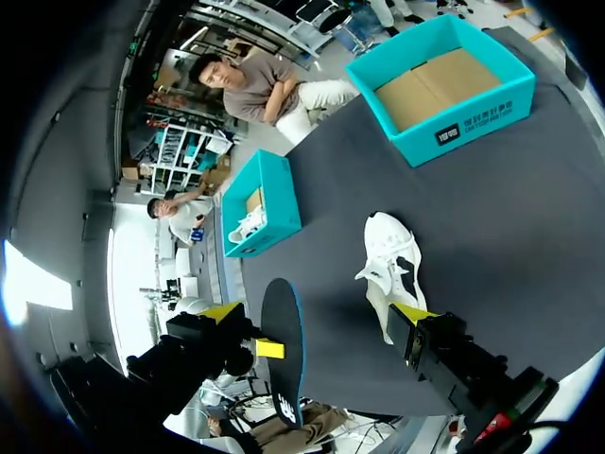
how far away is the spot at [436, 82] from the camera in this shot
A) 34.2 cm
B) 4.3 cm
C) 8.6 cm
D) 17.2 cm
Answer:
A) 34.2 cm
what depth is the spot at [290, 326] at
A) 23.1 cm
B) 10.8 cm
Answer:
A) 23.1 cm
In terms of distance to the camera, which is greater: the spot at [455, 270] or the spot at [386, 187]?
A) the spot at [386, 187]
B) the spot at [455, 270]
Answer:
A) the spot at [386, 187]
Find the distance between the spot at [482, 276] and the spot at [386, 187].
A) 31.0 cm
B) 143.3 cm
C) 66.7 cm
Answer:
A) 31.0 cm
How far is the spot at [482, 276] from me, looking through this camera?
A) 29.4 cm
B) 48.8 cm
C) 81.0 cm
D) 134.6 cm
Answer:
A) 29.4 cm
